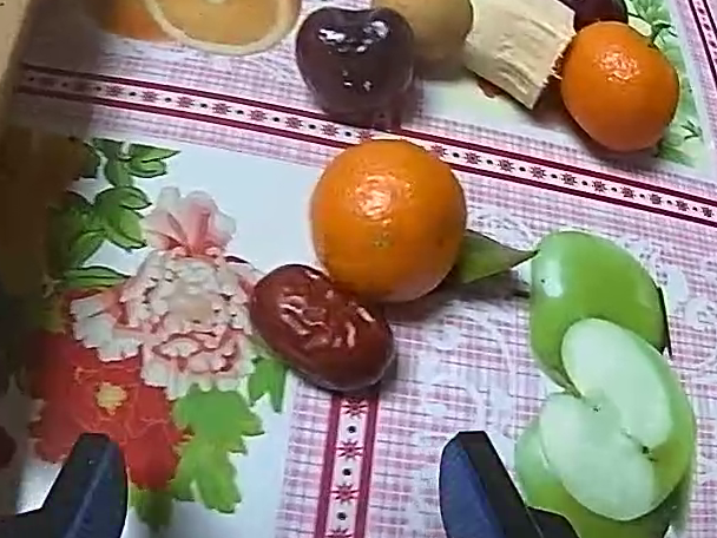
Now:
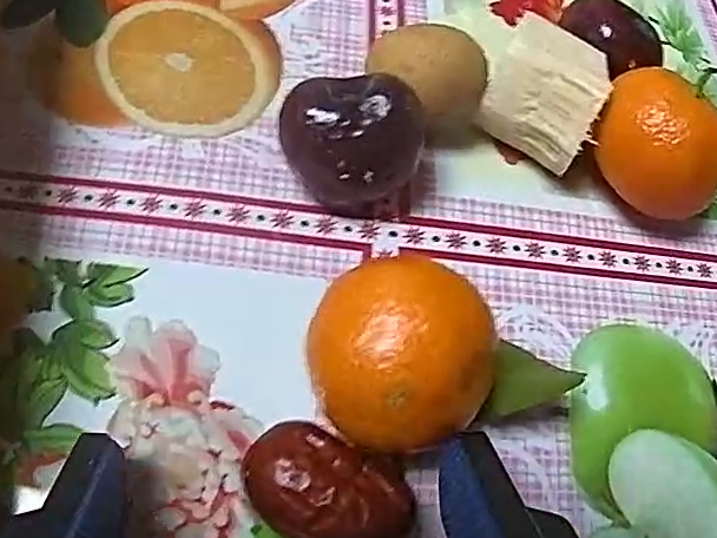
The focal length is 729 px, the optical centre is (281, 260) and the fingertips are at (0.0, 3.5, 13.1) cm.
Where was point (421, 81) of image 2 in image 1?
[414, 16]
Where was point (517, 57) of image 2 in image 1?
[497, 4]
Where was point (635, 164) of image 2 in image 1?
[591, 96]
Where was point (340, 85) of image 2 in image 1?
[347, 14]
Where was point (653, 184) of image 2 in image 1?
[607, 114]
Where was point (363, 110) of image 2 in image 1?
[366, 31]
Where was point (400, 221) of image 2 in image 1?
[392, 132]
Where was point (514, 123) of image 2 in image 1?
[493, 59]
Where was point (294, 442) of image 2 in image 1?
[294, 276]
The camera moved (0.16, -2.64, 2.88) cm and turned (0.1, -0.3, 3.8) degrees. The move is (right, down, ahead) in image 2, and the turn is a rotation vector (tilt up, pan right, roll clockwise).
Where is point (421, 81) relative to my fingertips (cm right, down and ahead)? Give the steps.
Same point in image 1: (414, 16)
Lens distortion: too large to triangulate
Estimated depth: about 15.2 cm
Right of the camera = (x - centre x) * depth / focal length = (421 - 281) * 15.2 / 729 = 2.9 cm
Down from the camera = (y - centre y) * depth / focal length = (81 - 260) * 15.2 / 729 = -3.7 cm
From the fingertips = (right, down, depth) - fingertips = (2.9, -3.7, 15.2) - (0.0, 3.5, 13.1) = (2.9, -7.2, 2.1) cm
Would closing now pinch that exact spot? no
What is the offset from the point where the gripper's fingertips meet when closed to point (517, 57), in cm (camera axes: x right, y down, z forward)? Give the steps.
Same point in image 1: (497, 4)
Lens distortion: too large to triangulate
Estimated depth: about 15.0 cm
Right of the camera: about 5.2 cm
Down from the camera: about -4.5 cm
From the fingertips = (right, down, depth) - fingertips = (5.2, -4.5, 15.0) - (0.0, 3.5, 13.1) = (5.2, -8.0, 1.9) cm
Would closing now pinch that exact spot? no
